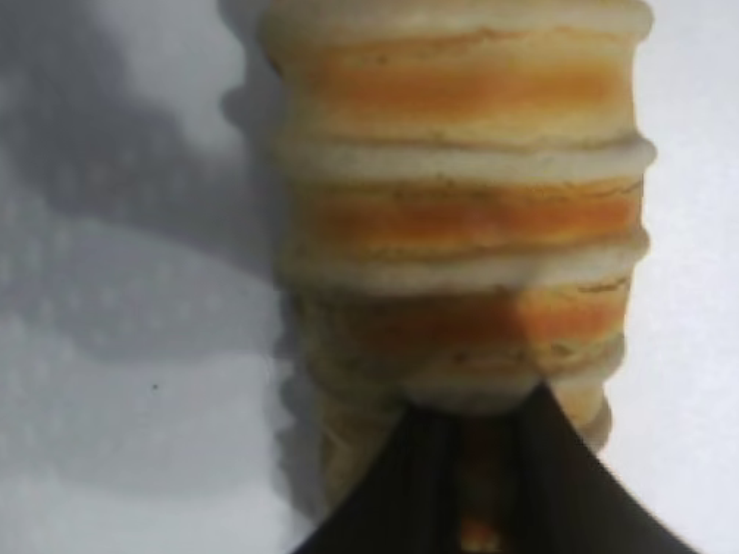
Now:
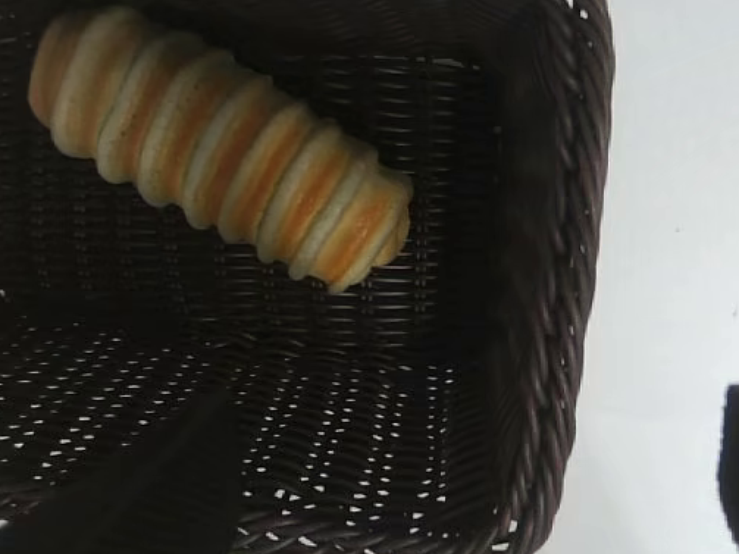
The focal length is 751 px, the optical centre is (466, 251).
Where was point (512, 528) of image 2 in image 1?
out of view
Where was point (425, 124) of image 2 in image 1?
out of view
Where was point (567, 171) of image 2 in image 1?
out of view
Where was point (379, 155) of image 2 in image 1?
out of view
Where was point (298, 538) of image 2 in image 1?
out of view
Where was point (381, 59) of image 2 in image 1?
out of view
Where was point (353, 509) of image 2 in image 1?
out of view
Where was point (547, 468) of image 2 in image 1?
out of view
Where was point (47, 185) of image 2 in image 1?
out of view
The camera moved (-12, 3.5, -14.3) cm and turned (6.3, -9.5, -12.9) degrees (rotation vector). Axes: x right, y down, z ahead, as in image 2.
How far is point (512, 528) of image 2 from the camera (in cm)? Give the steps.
Same point in image 1: out of view, so can't triangulate
Depth ≈ 21.8 cm
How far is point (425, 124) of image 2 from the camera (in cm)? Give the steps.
Same point in image 1: out of view, so can't triangulate
Depth ≈ 29.4 cm
